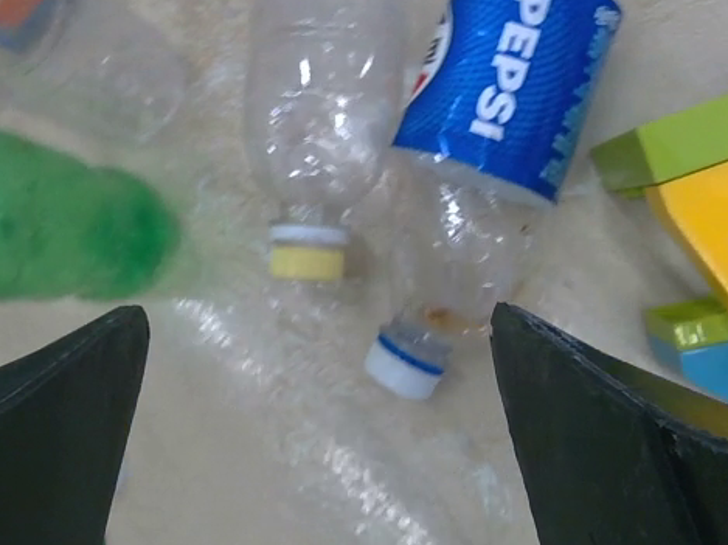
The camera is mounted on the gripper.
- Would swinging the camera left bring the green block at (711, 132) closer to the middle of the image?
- no
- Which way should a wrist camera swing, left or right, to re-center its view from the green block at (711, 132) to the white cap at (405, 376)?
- left
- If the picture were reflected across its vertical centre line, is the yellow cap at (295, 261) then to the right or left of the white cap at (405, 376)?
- right
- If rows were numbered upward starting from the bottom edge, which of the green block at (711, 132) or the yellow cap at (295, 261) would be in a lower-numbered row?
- the yellow cap
